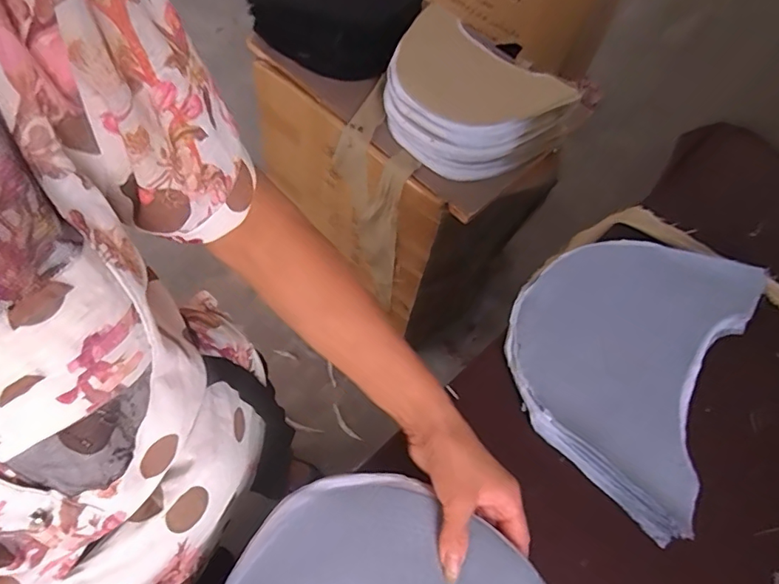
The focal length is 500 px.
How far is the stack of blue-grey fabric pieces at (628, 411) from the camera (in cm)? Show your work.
Opposite edges: (748, 264), (662, 548)
True size ≈ 29.5 cm
Size in the image = √((748 − 662)² + (548 − 264)²) = 297 px
Depth = focal length × true size / size in the image = 500 × 29.5 / 297 = 49.7 cm
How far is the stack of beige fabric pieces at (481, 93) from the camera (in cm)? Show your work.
Opposite edges: (398, 42), (559, 138)
True size ≈ 31.6 cm
Size in the image = √((559 − 398)² + (138 − 42)²) = 187 px
Depth = focal length × true size / size in the image = 500 × 31.6 / 187 = 84.5 cm
